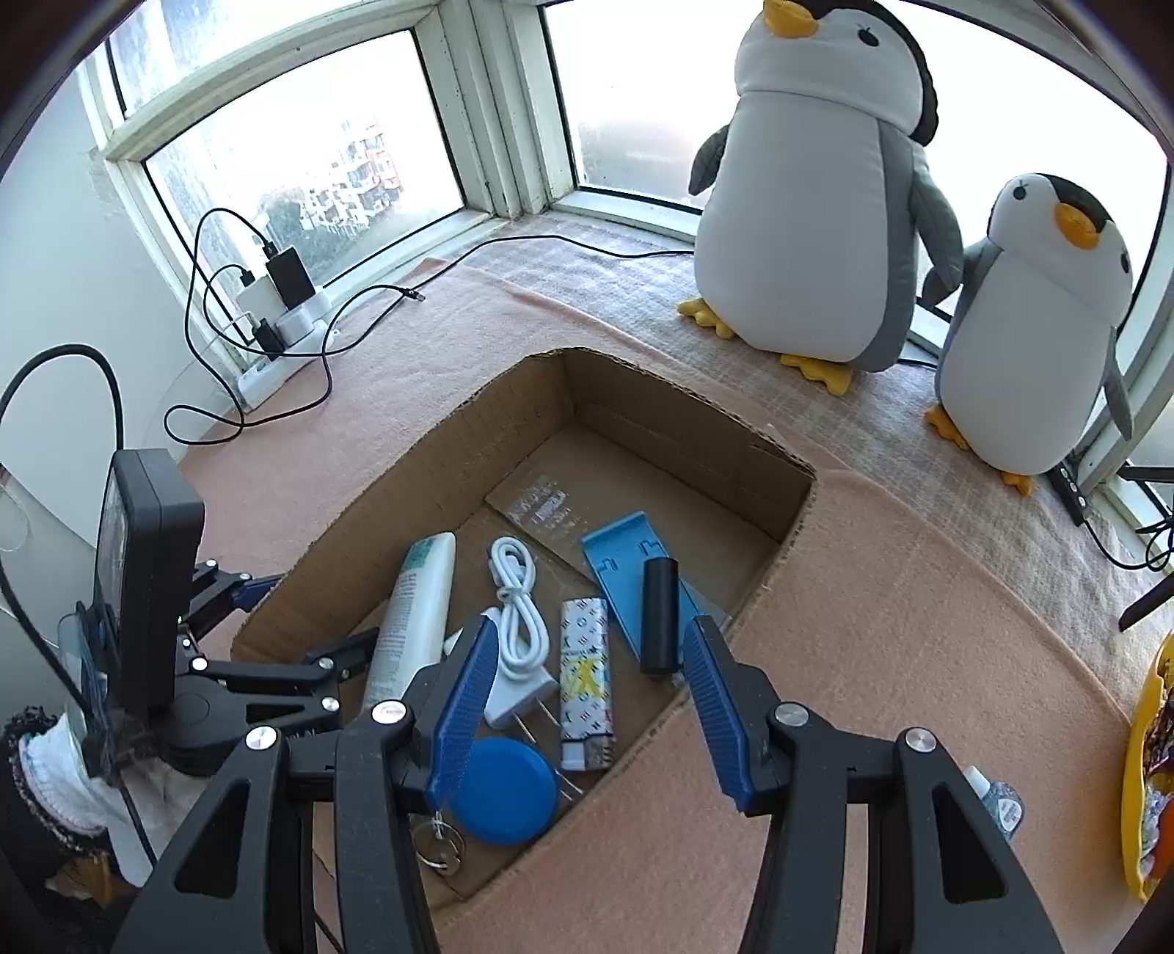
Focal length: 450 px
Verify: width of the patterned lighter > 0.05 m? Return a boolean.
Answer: False
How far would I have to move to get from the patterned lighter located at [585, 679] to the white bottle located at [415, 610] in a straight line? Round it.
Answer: 0.08 m.
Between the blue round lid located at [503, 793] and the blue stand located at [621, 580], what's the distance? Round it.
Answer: 0.11 m.
